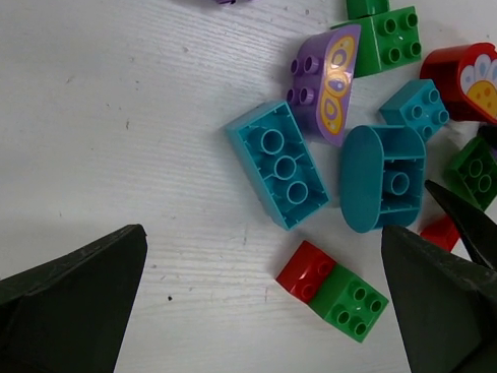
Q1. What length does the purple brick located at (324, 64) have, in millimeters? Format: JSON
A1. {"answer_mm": 53}

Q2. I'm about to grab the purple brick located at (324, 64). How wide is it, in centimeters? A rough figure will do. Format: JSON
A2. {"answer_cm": 3}

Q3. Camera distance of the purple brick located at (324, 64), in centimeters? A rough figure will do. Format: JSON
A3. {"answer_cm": 20}

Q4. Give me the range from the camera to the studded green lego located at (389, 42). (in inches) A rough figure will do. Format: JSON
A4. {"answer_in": 9}

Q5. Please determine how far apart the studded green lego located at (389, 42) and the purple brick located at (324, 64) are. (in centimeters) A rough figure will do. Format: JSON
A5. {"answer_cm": 6}

